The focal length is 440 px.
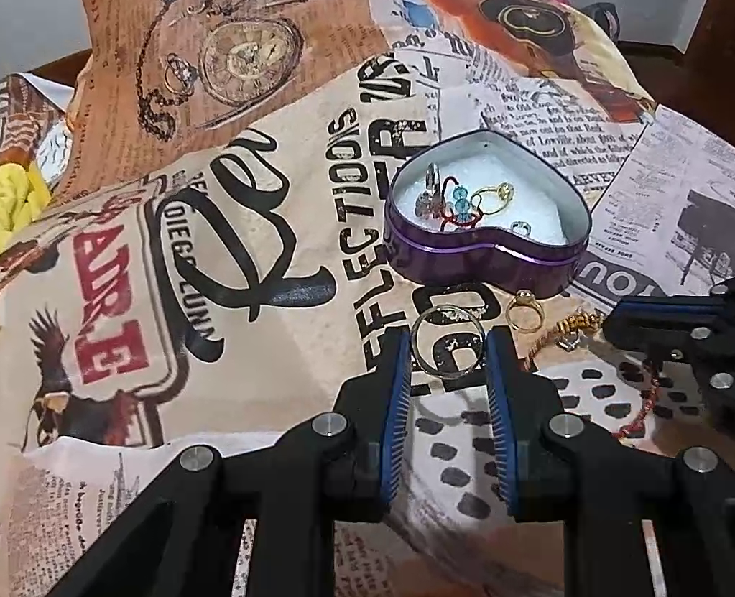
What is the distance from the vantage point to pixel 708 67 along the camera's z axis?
1376 mm

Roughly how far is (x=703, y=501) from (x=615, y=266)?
0.606 feet

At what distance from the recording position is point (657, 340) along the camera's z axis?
0.141 m

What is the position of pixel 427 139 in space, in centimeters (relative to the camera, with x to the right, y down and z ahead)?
(3.8, -10.5, 27.7)

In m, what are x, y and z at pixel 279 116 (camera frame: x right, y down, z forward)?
(-0.071, -0.134, 0.313)

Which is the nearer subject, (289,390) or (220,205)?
(289,390)

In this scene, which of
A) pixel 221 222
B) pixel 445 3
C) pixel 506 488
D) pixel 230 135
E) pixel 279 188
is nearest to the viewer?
pixel 506 488

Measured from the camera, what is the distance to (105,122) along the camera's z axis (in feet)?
1.428

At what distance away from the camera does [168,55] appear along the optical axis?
0.419 m

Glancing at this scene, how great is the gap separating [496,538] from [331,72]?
415mm

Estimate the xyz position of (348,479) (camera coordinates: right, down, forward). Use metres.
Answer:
(-0.004, 0.033, 0.076)

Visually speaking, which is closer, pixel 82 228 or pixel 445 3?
pixel 82 228

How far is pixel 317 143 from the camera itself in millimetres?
284

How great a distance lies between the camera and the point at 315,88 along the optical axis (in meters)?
0.392

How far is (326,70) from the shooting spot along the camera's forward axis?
1.329ft

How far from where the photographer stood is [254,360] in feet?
0.663

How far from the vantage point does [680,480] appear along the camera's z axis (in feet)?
0.195

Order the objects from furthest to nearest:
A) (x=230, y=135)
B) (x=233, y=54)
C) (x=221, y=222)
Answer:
(x=233, y=54), (x=230, y=135), (x=221, y=222)

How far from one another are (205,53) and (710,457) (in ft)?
1.809

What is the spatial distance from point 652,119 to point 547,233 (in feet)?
0.708

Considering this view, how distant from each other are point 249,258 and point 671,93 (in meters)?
1.992

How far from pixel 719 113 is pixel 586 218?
204.7 cm

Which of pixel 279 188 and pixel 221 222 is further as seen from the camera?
pixel 279 188
